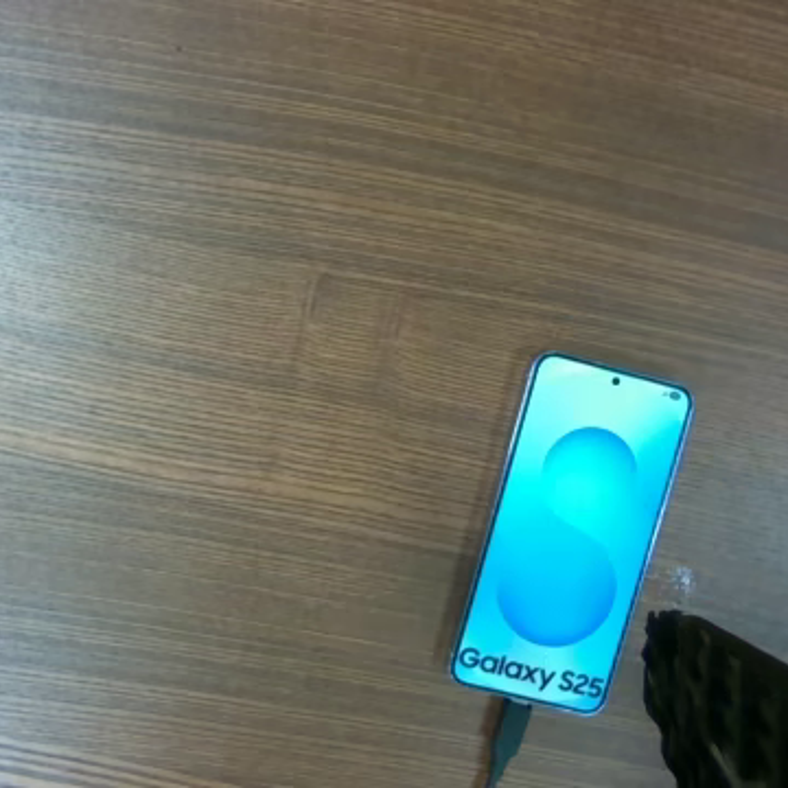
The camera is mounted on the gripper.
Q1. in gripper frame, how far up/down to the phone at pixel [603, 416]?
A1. Down by 66mm

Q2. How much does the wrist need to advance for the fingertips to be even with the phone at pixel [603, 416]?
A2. Roughly 192mm

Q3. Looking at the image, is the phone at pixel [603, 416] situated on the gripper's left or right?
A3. Right

